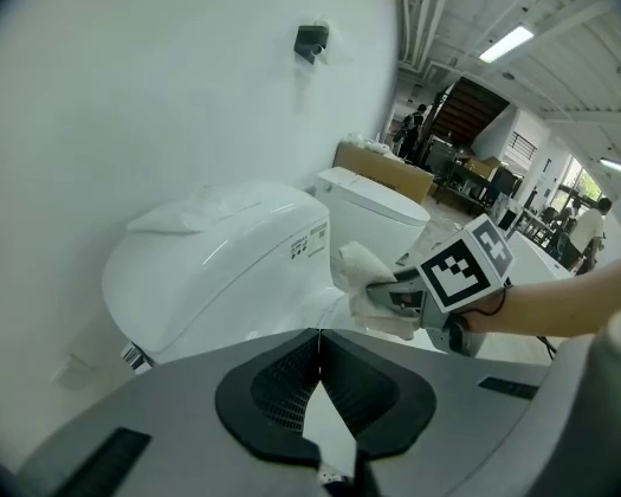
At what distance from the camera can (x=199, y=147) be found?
0.37 meters

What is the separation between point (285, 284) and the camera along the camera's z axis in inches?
13.18

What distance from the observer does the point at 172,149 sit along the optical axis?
31.0 centimetres

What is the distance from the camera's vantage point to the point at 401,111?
3636mm

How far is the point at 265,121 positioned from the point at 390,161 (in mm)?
1089

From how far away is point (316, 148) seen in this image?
98.8cm

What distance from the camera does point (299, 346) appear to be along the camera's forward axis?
8.6cm

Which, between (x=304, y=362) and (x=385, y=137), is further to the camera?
(x=385, y=137)

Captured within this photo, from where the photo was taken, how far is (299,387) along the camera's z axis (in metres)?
0.09

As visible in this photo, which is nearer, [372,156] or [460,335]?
[460,335]

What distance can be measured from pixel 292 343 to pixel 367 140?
5.692 feet

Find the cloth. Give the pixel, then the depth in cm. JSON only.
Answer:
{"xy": [358, 268], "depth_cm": 27.6}

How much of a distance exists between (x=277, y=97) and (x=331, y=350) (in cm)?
73.5

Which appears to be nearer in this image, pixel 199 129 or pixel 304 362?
pixel 304 362

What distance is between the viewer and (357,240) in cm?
104.0

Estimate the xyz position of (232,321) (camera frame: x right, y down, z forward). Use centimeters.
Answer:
(-10.2, 9.5, 21.6)

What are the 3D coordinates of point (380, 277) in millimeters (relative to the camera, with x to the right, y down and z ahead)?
(111, 47, 271)

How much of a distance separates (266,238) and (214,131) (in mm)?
378
